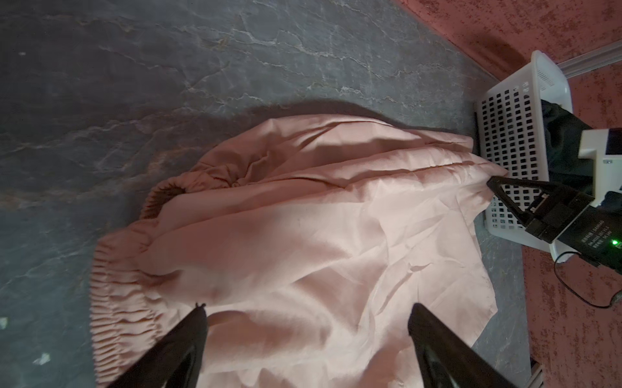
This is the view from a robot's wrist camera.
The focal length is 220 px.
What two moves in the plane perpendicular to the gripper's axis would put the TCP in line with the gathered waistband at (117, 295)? 4.7 inches to the left, 1.1 inches down
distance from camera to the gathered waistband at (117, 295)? about 5.4 inches
